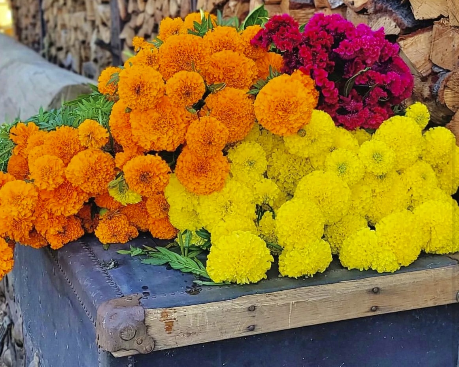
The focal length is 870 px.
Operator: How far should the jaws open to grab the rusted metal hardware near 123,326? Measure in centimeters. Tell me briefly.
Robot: I'd estimate 6.1 cm.
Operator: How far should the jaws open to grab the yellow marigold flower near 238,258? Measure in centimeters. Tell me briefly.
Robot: I'd estimate 7.8 cm.
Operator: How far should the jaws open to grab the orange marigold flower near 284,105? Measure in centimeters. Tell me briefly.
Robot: I'd estimate 7.2 cm.
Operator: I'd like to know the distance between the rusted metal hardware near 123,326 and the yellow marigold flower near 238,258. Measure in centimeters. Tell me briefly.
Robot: About 15.9 cm apart.
